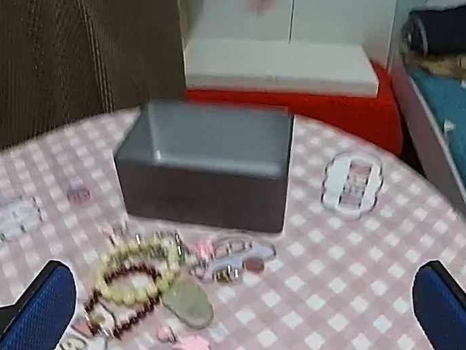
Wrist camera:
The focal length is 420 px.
Please say whether the grey box seen at 189,163 is narrow enough for gripper fingers that open to 7 cm.
Answer:
No
As seen in the frame, should the pink charm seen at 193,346 be carried up or down to reach the grey box seen at 189,163?
Answer:
Up
